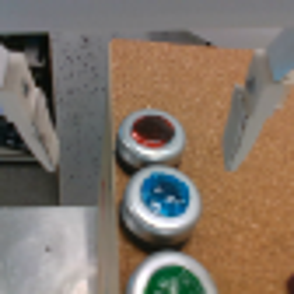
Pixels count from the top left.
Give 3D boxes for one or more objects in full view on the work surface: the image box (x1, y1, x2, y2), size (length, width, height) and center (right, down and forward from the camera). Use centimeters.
silver jar with blue top: [122, 164, 200, 245], [6.5, 6.3, 4.2], [1.2, 5.6, 32.4] cm
silver jar with red top: [116, 108, 186, 168], [6.5, 6.3, 4.4], [0.4, -0.1, 37.1] cm

